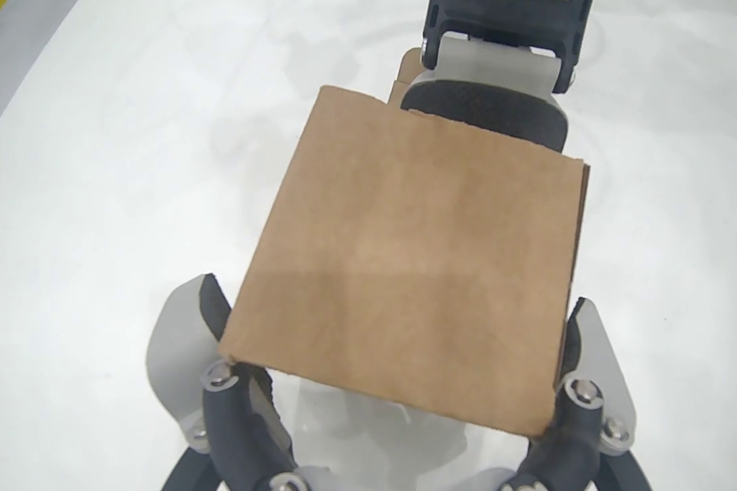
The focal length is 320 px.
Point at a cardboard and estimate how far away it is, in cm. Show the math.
Pixel: (410, 271)
Opposite edges: (268, 219), (568, 299)
Size in the image = √((568 − 268)² + (299 − 219)²) = 310 px
Physical size ≈ 8.1 cm
Distance = focal length × physical size ÷ size in the image = 320 × 8.1 ÷ 310 = 8.4 cm
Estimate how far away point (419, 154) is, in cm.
8.8
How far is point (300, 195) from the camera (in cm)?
8.3
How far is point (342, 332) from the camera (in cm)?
7.4
